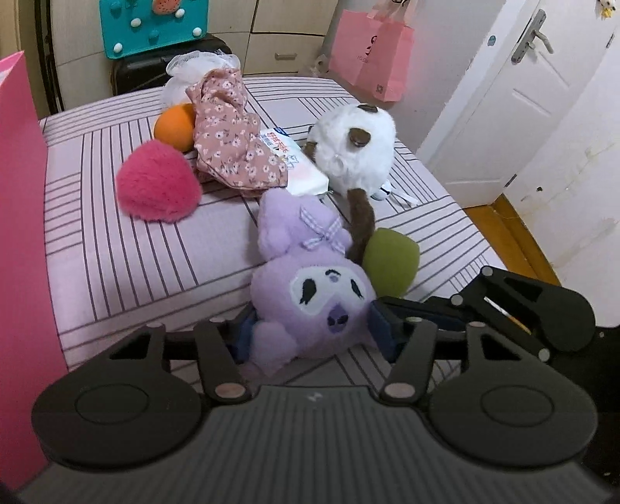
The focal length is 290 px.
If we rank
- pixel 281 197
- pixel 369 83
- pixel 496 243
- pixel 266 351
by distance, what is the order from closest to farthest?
pixel 266 351
pixel 281 197
pixel 369 83
pixel 496 243

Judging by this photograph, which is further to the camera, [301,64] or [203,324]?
[301,64]

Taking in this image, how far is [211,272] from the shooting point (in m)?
0.175

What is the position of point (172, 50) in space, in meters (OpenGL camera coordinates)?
(-0.383, 0.517, -0.597)

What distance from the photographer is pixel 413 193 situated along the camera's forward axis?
284mm

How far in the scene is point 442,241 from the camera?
10.09 inches

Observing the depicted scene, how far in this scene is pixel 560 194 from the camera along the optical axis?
3.723 feet

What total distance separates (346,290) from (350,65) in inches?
37.48

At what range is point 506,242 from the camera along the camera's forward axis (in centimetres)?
139.0

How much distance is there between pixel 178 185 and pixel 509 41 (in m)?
0.895

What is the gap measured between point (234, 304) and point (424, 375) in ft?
0.422

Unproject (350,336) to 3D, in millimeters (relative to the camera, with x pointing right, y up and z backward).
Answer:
(20, -50, -144)

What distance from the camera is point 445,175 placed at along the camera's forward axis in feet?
3.398

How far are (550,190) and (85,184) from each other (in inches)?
71.52

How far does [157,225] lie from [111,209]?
0.042 m

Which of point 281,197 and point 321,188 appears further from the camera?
point 321,188

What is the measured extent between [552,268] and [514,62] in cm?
122.6

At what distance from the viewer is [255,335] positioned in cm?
12.4

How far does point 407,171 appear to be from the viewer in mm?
305

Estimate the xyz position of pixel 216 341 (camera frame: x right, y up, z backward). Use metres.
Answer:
(-0.031, -0.033, -0.085)

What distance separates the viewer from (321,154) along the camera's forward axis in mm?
218

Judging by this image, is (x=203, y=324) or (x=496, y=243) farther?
(x=496, y=243)

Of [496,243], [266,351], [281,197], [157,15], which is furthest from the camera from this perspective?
[496,243]
